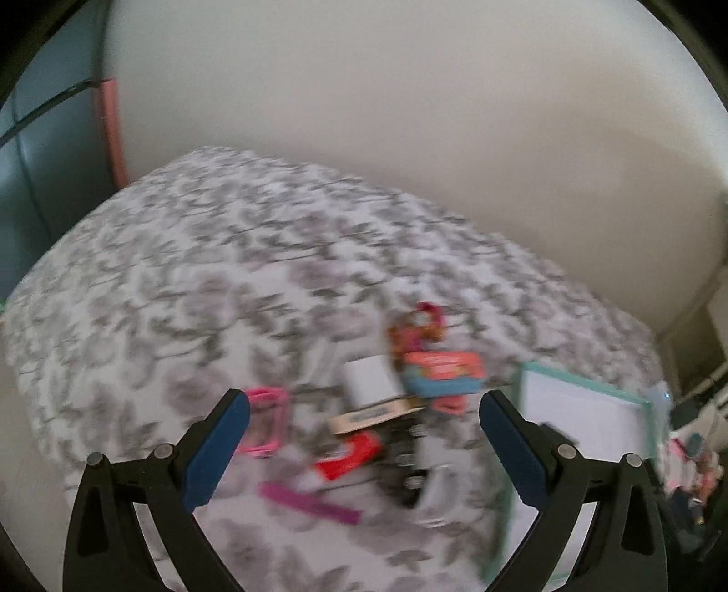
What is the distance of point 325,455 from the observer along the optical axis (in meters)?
0.21

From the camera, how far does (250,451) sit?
18.9 centimetres

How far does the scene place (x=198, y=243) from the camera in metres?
0.34

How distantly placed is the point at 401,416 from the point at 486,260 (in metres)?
0.29

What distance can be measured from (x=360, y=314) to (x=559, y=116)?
0.48 meters

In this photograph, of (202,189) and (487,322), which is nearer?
(487,322)

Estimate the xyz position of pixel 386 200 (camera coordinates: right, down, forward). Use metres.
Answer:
(0.040, -0.200, 0.468)

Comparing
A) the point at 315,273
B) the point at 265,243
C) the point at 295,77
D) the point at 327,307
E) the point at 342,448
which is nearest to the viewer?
the point at 342,448

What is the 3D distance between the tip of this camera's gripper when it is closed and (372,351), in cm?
14.9

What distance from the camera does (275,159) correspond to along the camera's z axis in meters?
0.54

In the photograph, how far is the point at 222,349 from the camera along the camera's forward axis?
0.833ft

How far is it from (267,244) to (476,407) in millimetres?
324

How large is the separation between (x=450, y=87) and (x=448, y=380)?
0.47m

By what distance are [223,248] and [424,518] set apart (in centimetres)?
38.8

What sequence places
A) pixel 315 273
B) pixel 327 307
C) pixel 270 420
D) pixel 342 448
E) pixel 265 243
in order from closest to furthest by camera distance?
pixel 342 448 < pixel 270 420 < pixel 327 307 < pixel 315 273 < pixel 265 243

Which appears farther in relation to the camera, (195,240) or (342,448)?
(195,240)

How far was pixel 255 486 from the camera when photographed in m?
0.18

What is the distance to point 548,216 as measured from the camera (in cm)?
42.8

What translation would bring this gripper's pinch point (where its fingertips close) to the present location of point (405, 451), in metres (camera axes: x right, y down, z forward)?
(0.032, 0.069, 0.062)

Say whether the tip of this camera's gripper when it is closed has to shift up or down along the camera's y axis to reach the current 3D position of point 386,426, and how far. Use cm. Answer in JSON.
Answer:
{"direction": "down", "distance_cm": 5.9}

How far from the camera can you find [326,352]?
27.2 centimetres

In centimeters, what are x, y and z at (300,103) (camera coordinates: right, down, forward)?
(-13.7, -45.3, 47.0)

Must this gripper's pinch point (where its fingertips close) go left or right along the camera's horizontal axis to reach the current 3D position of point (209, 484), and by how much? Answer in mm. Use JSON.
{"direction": "left", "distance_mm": 49}

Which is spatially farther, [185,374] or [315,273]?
[315,273]

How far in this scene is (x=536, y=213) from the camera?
43.7cm

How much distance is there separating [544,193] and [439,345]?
0.38m

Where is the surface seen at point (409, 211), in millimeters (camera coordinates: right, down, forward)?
(79, -176, 456)
